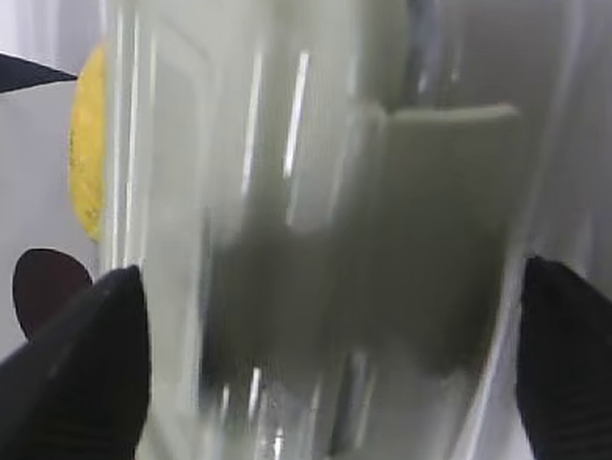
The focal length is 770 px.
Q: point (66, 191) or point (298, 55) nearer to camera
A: point (298, 55)
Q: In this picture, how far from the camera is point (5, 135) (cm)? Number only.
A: 41.4
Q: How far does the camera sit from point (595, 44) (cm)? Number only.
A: 12.0
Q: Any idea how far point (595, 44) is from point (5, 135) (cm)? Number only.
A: 36.0
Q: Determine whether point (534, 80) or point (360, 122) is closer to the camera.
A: point (360, 122)
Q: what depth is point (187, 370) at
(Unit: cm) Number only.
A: 12.8
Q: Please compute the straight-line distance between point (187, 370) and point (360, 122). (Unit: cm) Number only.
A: 6.2
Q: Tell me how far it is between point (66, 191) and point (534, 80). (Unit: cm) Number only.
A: 34.4
